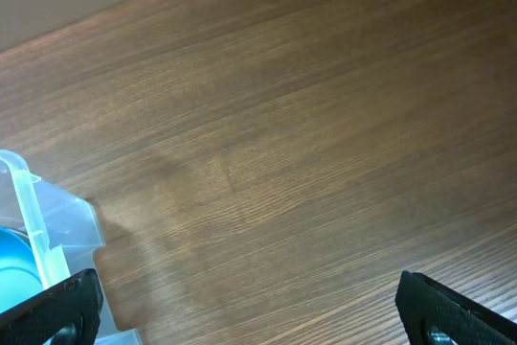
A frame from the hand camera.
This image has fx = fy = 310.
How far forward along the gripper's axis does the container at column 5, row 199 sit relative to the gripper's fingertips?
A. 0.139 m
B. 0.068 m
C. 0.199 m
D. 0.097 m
C. 0.199 m
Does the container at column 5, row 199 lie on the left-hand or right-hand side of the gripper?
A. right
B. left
B. left
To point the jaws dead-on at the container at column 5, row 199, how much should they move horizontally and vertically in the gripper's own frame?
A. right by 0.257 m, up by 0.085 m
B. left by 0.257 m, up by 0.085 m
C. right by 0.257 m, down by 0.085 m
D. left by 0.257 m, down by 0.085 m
D. left by 0.257 m, down by 0.085 m
